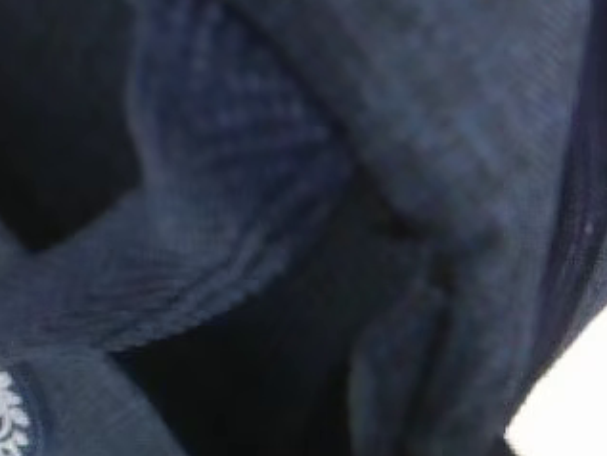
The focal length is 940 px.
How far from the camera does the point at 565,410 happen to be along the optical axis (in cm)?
30.5

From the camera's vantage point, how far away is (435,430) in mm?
90

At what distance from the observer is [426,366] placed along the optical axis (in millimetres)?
89

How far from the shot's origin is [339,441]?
0.319 feet
